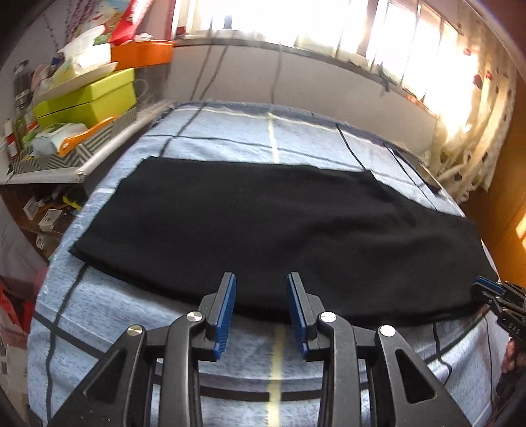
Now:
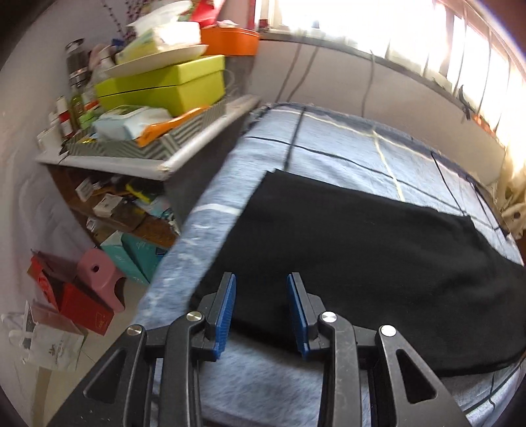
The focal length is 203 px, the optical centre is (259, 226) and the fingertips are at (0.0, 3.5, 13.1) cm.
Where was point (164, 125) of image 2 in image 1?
[79, 137]
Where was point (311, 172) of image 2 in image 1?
[181, 154]
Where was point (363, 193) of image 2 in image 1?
[227, 162]
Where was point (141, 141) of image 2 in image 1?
[61, 153]
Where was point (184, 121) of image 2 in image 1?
[95, 132]
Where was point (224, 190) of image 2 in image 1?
[110, 178]
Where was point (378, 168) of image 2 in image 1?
[259, 141]
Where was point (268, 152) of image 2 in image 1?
[151, 145]
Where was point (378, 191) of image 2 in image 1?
[248, 159]
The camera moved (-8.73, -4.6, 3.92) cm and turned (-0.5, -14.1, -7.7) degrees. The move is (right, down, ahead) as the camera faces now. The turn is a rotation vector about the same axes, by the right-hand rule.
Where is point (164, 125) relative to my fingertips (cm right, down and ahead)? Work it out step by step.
In image 1: (79, 137)
Lens distortion: too large to triangulate
Depth by eye: about 22.7 cm
Right of the camera: about -12.8 cm
Down from the camera: about -13.6 cm
Offset = (right, down, depth) - fingertips = (-12.8, -13.6, 22.7) - (0.0, 3.5, 13.1) = (-12.8, -17.1, 9.6) cm
Would the fingertips close on that exact spot? no
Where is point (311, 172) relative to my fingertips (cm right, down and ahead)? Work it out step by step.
In image 1: (181, 154)
Lens distortion: too large to triangulate
Depth by eye: about 22.4 cm
Right of the camera: about 6.0 cm
Down from the camera: about -6.2 cm
Offset = (right, down, depth) - fingertips = (6.0, -6.2, 22.4) - (0.0, 3.5, 13.1) = (6.0, -9.7, 9.3) cm
Would the fingertips close on that exact spot? no
